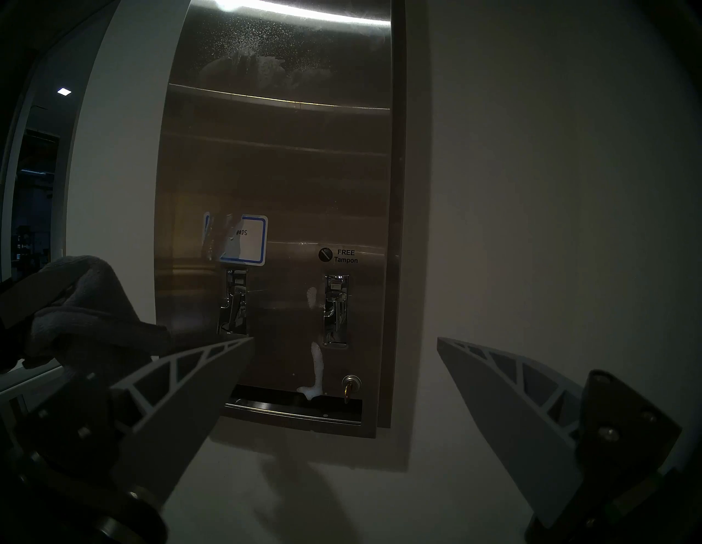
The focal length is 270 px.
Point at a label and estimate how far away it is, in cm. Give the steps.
Position in the image: (245, 246)
Edge pixels: (241, 263), (246, 214)
Size in pixels = √((246 − 241)² + (263 − 214)²) = 49 px
True size ≈ 5.9 cm
Distance = focal length × true size ÷ size in pixels = 270 × 5.9 ÷ 49 = 32.5 cm
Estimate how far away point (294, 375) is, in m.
0.319
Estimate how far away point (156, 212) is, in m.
0.324
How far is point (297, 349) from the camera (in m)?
0.316
